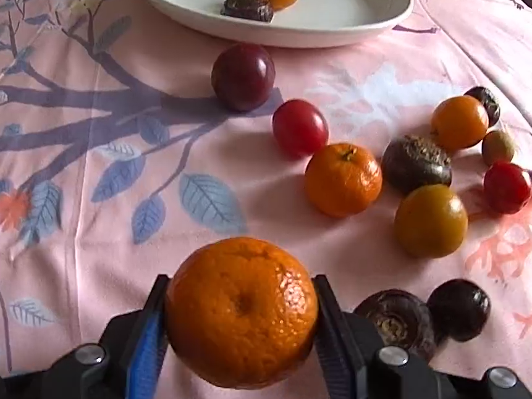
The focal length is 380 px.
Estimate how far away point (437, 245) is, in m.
0.16
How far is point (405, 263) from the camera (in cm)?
17.4
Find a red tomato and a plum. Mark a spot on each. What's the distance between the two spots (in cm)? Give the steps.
Red tomato: pixel (300, 128), depth ≈ 19.8 cm
Plum: pixel (243, 77), depth ≈ 21.4 cm
Gap in the image plane ≈ 4.4 cm
Depth gap = 21.4 - 19.8 = 1.6 cm
Total distance = sqrt(gap in the image plane^2 + depth gap^2) = sqrt(4.4^2 + 1.6^2) = 4.7 cm
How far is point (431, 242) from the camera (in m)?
0.16
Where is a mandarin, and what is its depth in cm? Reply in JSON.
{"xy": [241, 312], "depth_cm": 9.2}
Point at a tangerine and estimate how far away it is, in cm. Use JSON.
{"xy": [343, 179], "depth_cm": 17.3}
